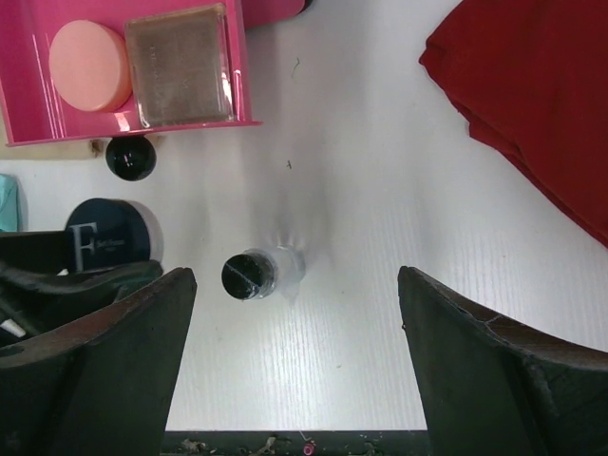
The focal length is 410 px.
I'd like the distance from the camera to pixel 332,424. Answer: about 33.7 centimeters
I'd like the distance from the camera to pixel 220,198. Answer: about 36.9 centimeters
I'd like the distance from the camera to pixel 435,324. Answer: about 10.9 centimeters
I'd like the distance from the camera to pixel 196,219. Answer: about 37.5 centimeters
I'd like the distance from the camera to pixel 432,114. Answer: about 31.9 centimeters
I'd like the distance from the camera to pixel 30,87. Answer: about 27.4 centimeters
